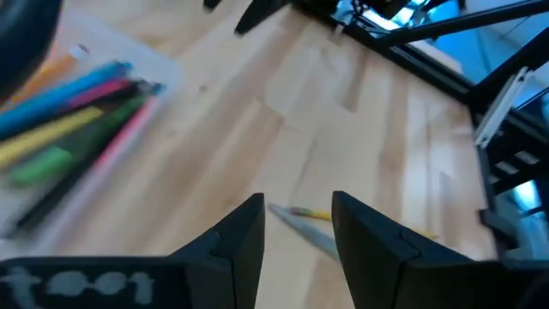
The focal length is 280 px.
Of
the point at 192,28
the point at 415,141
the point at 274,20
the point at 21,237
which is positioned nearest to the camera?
the point at 21,237

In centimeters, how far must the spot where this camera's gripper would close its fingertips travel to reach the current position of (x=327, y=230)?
18.6

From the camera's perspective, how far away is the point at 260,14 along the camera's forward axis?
0.19 metres

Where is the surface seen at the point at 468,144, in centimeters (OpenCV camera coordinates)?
(33.9, -2.2, 48.5)

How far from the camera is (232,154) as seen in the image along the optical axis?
0.963 ft

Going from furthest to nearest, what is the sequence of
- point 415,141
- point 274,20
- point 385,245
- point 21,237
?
point 274,20 → point 415,141 → point 21,237 → point 385,245

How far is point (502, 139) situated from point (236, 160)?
2.001ft

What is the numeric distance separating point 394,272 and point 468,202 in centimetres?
41.3

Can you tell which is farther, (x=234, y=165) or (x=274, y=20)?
(x=274, y=20)

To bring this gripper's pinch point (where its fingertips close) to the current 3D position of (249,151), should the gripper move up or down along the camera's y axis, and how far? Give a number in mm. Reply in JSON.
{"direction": "up", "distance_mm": 25}

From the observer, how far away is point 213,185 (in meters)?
0.27

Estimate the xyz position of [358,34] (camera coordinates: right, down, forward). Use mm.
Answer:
(164, -243, 549)

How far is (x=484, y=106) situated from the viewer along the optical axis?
560 mm

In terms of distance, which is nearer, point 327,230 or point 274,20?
point 327,230

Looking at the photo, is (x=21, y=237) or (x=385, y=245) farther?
(x=21, y=237)

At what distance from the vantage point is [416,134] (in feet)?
1.45

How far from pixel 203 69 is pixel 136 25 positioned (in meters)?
0.10

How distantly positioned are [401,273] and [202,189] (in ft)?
0.72

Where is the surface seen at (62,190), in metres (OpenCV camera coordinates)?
(-0.158, 0.025, 0.203)

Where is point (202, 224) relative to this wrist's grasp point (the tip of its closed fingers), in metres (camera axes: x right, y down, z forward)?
(-0.074, 0.039, 0.132)

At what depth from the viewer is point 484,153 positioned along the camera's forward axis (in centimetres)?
49.0

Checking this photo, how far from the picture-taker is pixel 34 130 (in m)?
0.21

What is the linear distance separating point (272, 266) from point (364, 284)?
0.584ft

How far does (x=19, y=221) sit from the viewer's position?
0.615 ft

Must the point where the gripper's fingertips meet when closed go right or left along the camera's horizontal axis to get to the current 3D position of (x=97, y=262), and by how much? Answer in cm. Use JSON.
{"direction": "left", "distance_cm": 3.3}

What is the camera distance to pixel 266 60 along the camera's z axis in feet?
1.33

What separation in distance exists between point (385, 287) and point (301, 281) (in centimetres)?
19.5
